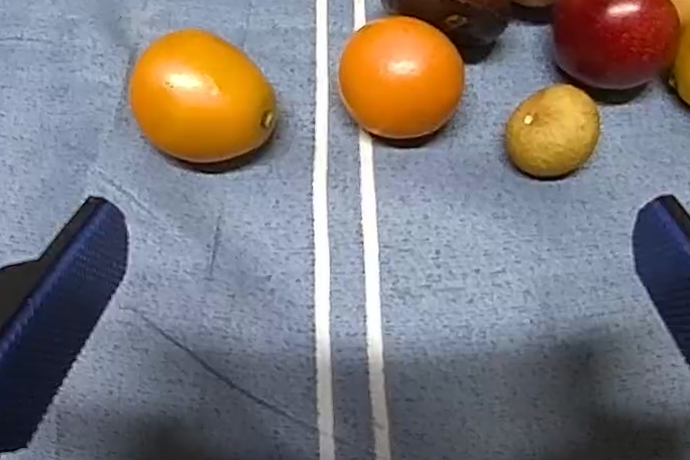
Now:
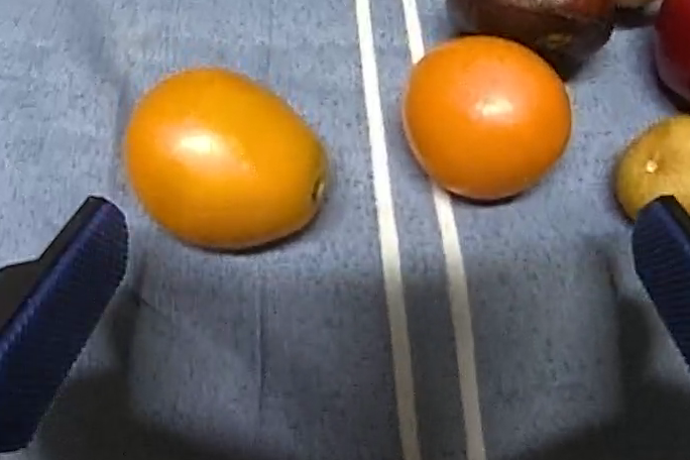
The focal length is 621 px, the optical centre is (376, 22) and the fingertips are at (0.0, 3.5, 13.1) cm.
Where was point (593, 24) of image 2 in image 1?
[486, 11]
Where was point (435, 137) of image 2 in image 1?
[356, 88]
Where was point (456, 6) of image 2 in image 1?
out of view
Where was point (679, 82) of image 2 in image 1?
[569, 65]
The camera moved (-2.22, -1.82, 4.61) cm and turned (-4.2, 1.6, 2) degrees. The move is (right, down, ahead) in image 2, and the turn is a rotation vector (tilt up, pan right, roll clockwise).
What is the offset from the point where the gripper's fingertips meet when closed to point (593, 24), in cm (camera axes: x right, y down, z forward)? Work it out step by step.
Match in image 1: (486, 11)
Lens distortion: small
Without the rotation = (486, 11) rotated by (4.2, -1.6, -2) degrees = (467, -38)
Shift in x = 467 - 593 = -126 px
Pixels from centre = 467 - 376 = 91 px
Depth = (focal length * move right - pixels from centre * move ahead) / shift = (621 * (-2.22) - 91 * 4.61) / (-126) = (-1378.62 - 419.51) / (-126) = -1798.13 / (-126) = 14.3 cm
Right of the camera: about 5.2 cm
Down from the camera: about 0.1 cm
From the fingertips = (right, down, depth) - fingertips = (5.2, 0.1, 14.3) - (0.0, 3.5, 13.1) = (5.2, -3.4, 1.2) cm
Between the fingers? no
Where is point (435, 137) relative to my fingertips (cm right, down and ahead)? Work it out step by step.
Match in image 1: (356, 88)
Lens distortion: small
Without the rotation = (356, 88) rotated by (4.2, -1.6, -2) degrees = (340, 43)
Shift in x = 340 - 435 = -95 px
Pixels from centre = 340 - 376 = -36 px
Depth = (focal length * move right - pixels from centre * move ahead) / shift = (621 * (-2.22) - (-36) * 4.61) / (-95) = (-1378.62 - (-165.96)) / (-95) = -1212.66 / (-95) = 12.8 cm
Right of the camera = (x - centre x) * depth / focal length = (435 - 376) * 12.8 / 621 = 1.2 cm
Down from the camera = (y - centre y) * depth / focal length = (137 - 22) * 12.8 / 621 = 2.4 cm
From the fingertips = (right, down, depth) - fingertips = (1.2, 2.4, 12.8) - (0.0, 3.5, 13.1) = (1.2, -1.1, -0.3) cm
Between the fingers? maybe
